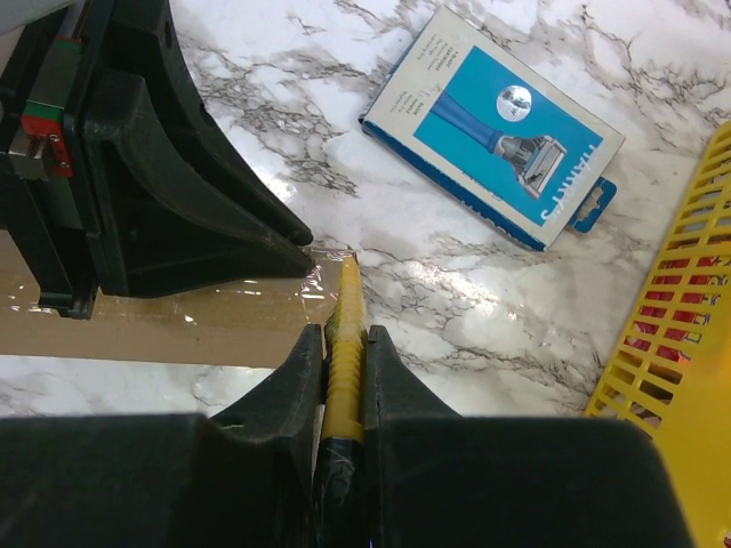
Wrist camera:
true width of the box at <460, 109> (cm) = 11.9
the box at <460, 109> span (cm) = 21.3
